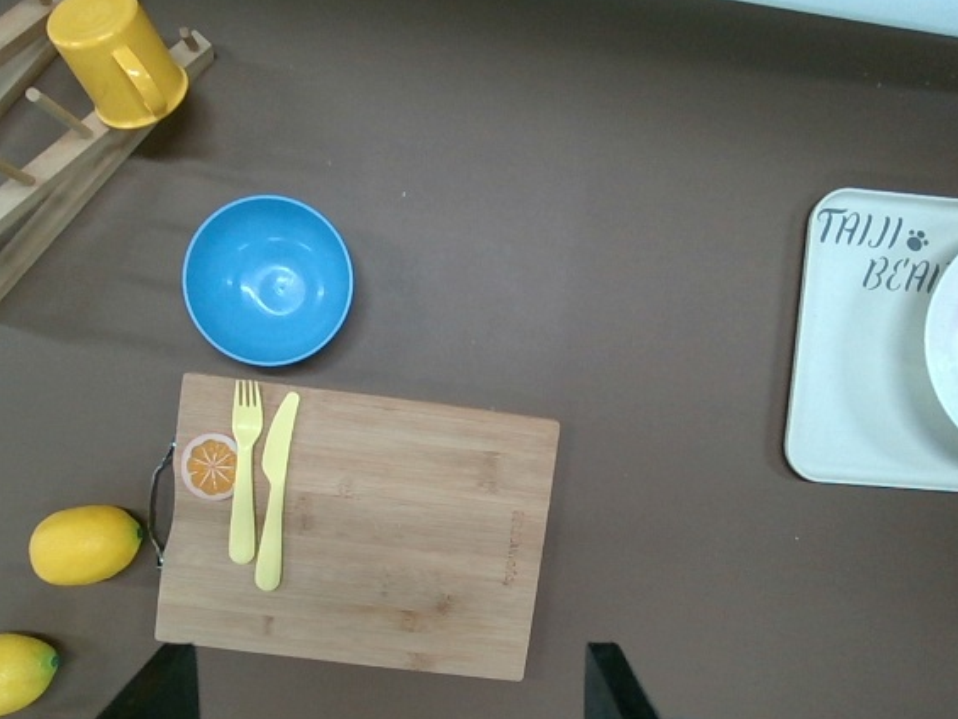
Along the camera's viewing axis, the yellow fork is 561 millimeters out.
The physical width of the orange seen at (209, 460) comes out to 46 millimeters.
